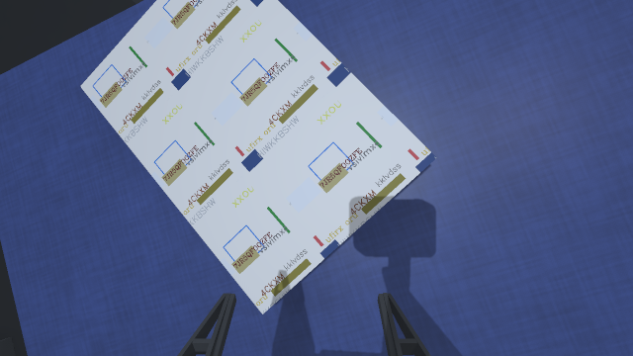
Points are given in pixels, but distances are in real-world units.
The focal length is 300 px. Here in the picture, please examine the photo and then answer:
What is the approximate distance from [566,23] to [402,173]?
0.523 ft

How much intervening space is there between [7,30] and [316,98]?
7.065 ft

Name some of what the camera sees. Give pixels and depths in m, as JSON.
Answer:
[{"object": "book", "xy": [254, 134], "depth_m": 0.217}]

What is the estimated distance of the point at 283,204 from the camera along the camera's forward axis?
211 mm

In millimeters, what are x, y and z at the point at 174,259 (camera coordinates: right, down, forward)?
(-123, 71, 259)

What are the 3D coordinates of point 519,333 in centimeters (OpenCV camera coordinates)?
(14.2, 10.9, 20.8)

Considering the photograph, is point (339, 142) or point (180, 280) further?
point (180, 280)

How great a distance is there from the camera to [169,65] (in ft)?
0.761

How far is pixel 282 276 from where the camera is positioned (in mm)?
209

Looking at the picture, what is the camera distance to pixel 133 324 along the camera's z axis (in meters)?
0.265

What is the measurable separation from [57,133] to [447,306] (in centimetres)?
37.6

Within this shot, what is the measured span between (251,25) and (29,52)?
1939 mm

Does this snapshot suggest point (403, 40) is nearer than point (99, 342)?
Yes

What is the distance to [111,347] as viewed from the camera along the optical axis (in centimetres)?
26.8

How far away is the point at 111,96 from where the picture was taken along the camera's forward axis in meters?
0.241

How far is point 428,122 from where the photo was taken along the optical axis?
0.225m

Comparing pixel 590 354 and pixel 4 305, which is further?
pixel 4 305

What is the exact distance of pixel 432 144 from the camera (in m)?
0.223
